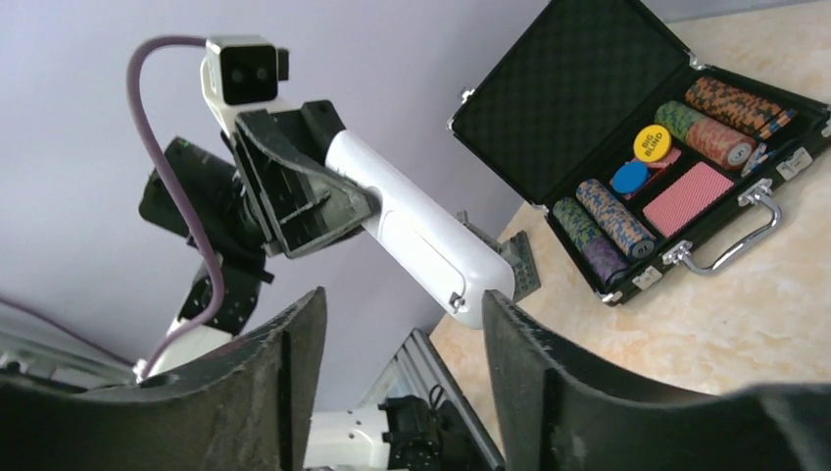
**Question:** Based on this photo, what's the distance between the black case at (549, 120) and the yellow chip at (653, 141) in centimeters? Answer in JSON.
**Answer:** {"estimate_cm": 14.9}

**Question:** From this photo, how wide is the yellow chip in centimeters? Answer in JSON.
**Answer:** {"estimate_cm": 4.6}

